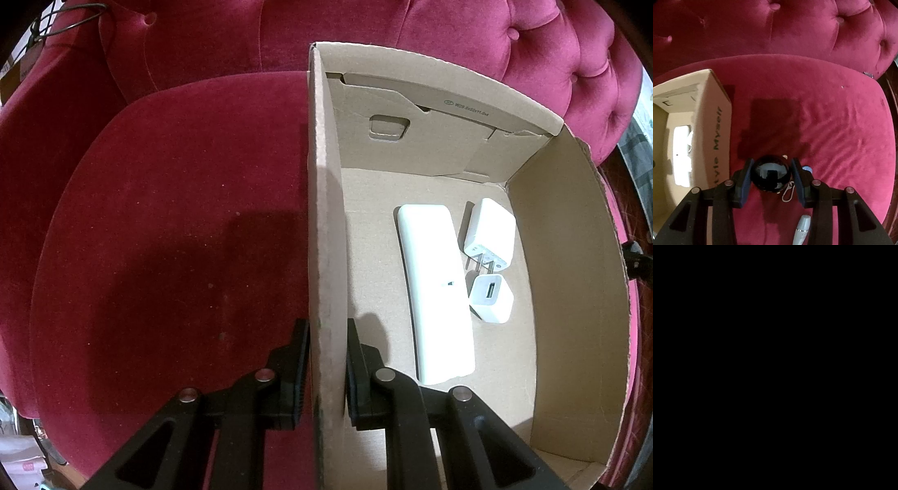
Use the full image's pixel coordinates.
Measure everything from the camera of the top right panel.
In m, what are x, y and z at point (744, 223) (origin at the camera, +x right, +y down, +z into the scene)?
(-0.061, 0.202, 0.164)

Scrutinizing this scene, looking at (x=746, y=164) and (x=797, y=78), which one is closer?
(x=746, y=164)

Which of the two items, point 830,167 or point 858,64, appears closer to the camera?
point 830,167

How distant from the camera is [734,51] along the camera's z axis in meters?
0.29

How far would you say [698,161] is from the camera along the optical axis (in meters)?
0.10

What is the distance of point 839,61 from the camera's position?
292mm

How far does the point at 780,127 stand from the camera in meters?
0.22

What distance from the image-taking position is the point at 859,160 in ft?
0.68

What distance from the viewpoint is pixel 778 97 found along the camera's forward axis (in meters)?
0.24

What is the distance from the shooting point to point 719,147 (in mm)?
159

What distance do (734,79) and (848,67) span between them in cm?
35.7

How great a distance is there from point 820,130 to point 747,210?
0.712 feet

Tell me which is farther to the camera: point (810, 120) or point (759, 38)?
point (759, 38)

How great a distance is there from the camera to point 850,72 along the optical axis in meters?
0.28

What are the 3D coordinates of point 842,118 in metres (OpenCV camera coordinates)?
(0.149, -0.011, 0.229)

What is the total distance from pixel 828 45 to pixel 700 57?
399mm

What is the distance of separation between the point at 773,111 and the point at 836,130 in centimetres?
13.9
